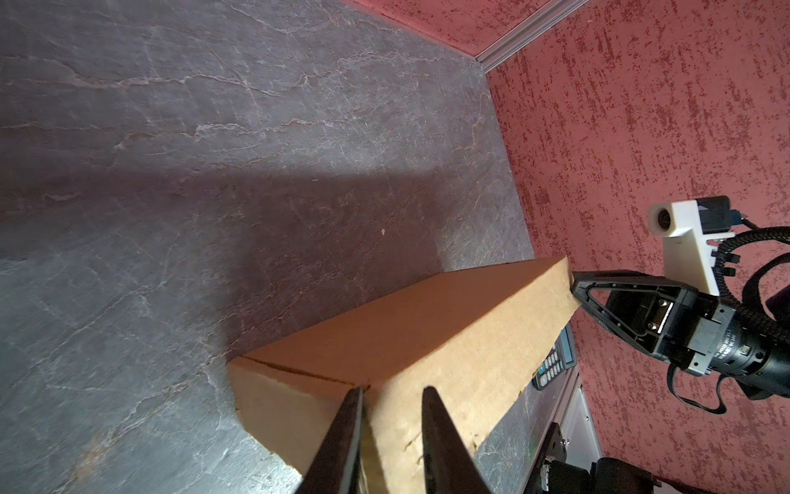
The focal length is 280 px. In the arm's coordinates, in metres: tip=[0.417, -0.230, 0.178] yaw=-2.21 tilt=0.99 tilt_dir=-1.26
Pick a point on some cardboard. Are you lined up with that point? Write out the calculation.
Cardboard: at (462, 333)
Where the gripper would land if lowered straight down: (375, 402)
Gap right in the image ≈ 0.053 m
Gap up in the image ≈ 0.021 m
Image right, in the arm's axes = (cos(yaw), sin(yaw)) = (cos(-2.21), sin(-2.21)) = (-0.597, -0.803)
Image up, in the arm's axes = (-sin(yaw), cos(yaw)) = (0.803, -0.597)
Move = gap right · image right + gap up · image up = 0.053 · (-0.597, -0.803) + 0.021 · (0.803, -0.597) = (-0.015, -0.055) m
New position = tip + move = (0.417, -0.230) + (-0.015, -0.055) = (0.402, -0.285) m
Distance to move = √((-0.015)² + (-0.055)²) = 0.057 m
Lined up (within 0.02 m)? 0.057 ≥ 0.02, so no
